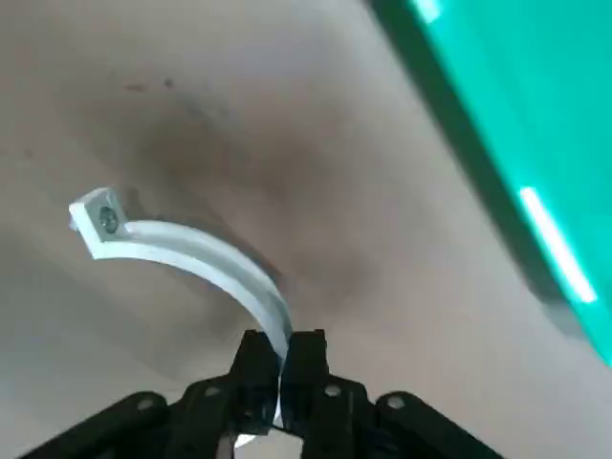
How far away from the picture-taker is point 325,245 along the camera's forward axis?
17.6 cm

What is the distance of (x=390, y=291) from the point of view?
0.624 ft

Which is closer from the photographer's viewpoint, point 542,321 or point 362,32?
point 362,32

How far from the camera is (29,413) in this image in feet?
0.75

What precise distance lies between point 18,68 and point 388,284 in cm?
18.0

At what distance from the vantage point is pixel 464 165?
0.522ft

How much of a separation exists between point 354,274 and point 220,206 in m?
0.07

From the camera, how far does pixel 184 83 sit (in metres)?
0.14

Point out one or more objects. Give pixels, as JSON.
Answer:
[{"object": "clamp", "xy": [221, 264]}]

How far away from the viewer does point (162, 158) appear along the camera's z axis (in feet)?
0.51

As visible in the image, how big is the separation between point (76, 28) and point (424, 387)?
0.25 metres

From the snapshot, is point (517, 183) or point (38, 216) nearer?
point (517, 183)

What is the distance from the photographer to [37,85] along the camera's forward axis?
0.461 ft

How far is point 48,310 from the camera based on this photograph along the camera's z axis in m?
0.19

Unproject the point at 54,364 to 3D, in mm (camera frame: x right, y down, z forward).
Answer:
(-146, 75, 210)

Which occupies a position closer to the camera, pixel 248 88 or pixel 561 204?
pixel 248 88

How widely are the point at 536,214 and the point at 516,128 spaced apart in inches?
1.42

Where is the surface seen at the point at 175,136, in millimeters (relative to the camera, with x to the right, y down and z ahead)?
(-55, -40, 151)
